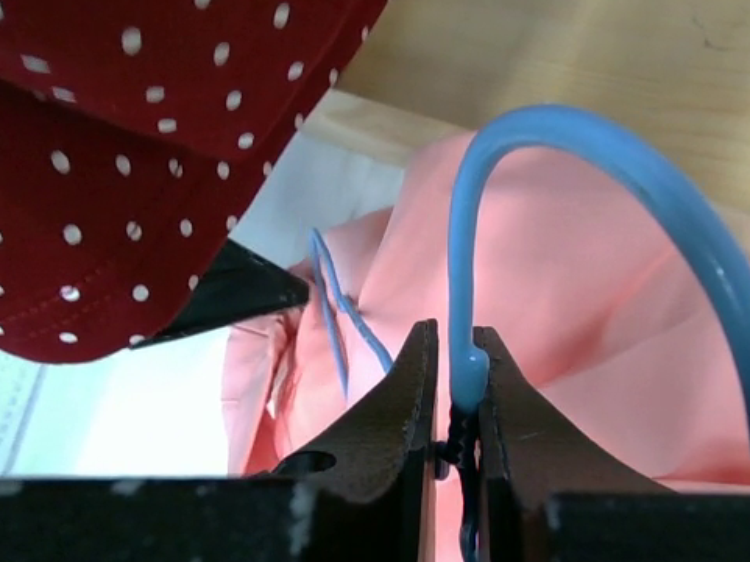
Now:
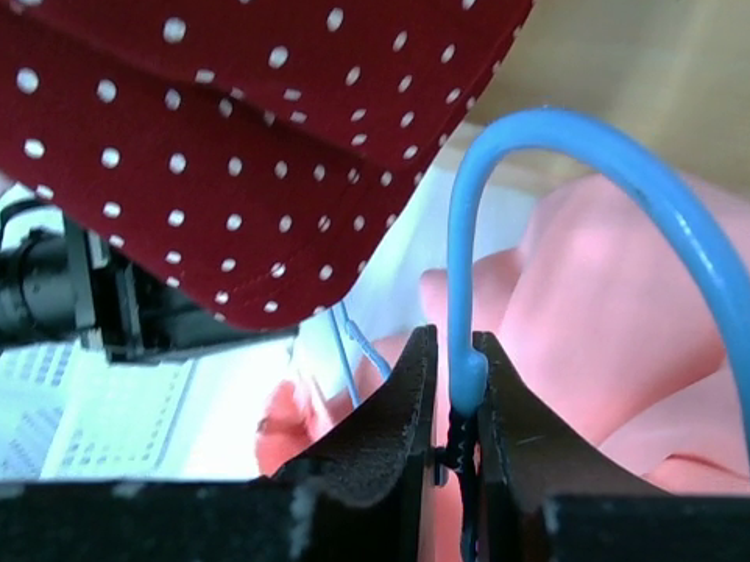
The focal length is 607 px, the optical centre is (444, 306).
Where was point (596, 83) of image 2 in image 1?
[490, 53]
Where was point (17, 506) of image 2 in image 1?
on the gripper
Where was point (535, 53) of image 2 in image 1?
[425, 16]
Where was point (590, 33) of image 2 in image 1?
out of view
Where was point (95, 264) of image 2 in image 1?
out of view
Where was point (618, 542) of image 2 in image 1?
on the gripper
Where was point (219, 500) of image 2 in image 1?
on the gripper
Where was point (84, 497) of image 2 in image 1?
on the gripper
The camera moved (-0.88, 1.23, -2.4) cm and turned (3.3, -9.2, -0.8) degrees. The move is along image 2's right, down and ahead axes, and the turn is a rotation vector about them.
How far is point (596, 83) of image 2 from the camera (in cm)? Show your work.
In image 1: (490, 53)
Lens distortion: small
Corrected for the turn = (490, 53) rotated by (-3.3, 9.2, 0.8) degrees = (591, 89)
Shift in y = 89 - 83 = 6 px, too small to triangulate
Depth ≈ 36.3 cm
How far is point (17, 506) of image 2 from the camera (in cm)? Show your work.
In image 1: it moves with the camera, so can't triangulate
Depth ≈ 3.6 cm
